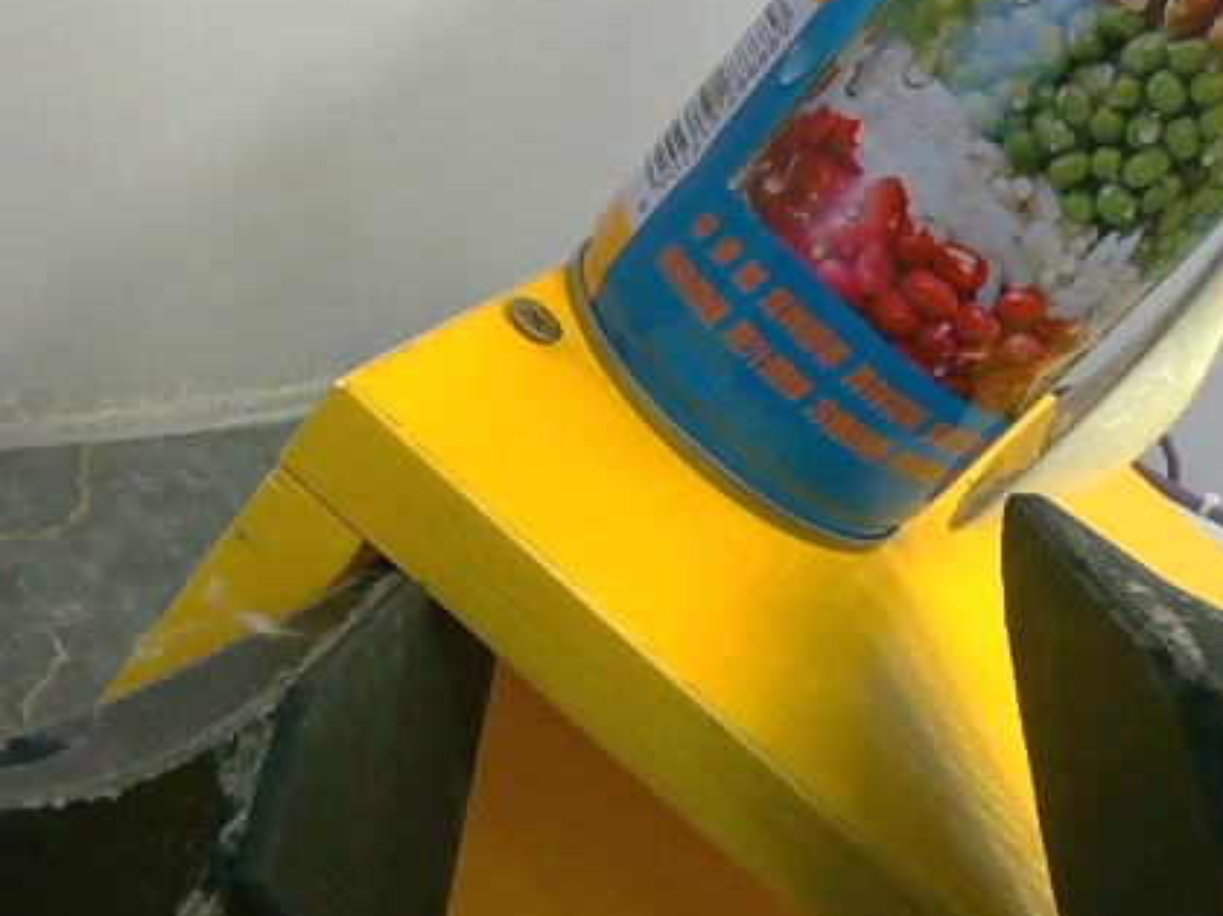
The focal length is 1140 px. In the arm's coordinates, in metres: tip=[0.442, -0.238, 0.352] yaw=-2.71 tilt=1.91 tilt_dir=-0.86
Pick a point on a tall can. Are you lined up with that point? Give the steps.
Tall can: pixel (1098, 59)
Spot straight below the gripper: (747, 521)
Offset right in the picture ≈ -0.007 m, ignoring height (the point only appears right of the landing spot because of the viewpoint)
Offset up in the picture ≈ -0.005 m, ignoring height (the point only appears above the landing spot because of the viewpoint)
Picture right, in the arm's axes = (cos(yaw), sin(yaw)) = (cos(-2.71), sin(-2.71)) = (-0.908, -0.418)
Picture up, in the arm's axes = (-sin(yaw), cos(yaw)) = (0.418, -0.908)
Move = offset right × picture right + offset up × picture up = -0.007 × (-0.908, -0.418) + (-0.005) × (0.418, -0.908) = (0.004, 0.007) m
New position = tip + move = (0.442, -0.238) + (0.004, 0.007) = (0.446, -0.231) m
Distance to move = √(0.004² + 0.007²) = 0.008 m
Lined up (within 0.02 m)? 0.008 < 0.02, so yes
